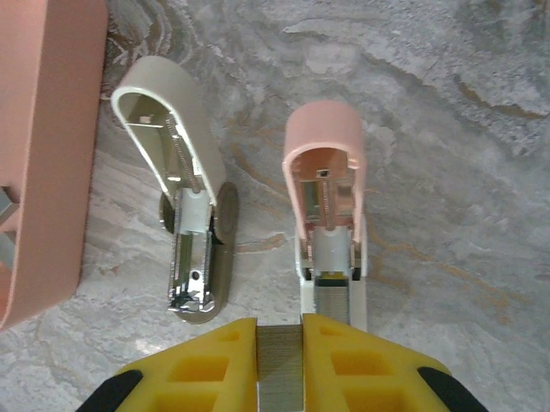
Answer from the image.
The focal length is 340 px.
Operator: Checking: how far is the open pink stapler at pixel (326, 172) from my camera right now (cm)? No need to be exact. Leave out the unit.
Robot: 10
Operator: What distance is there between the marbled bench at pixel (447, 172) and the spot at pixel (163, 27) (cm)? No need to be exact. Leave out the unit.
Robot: 16
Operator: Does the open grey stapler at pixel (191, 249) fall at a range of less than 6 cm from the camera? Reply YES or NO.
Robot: NO
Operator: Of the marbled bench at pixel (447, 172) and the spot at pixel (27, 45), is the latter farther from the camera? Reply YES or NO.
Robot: YES
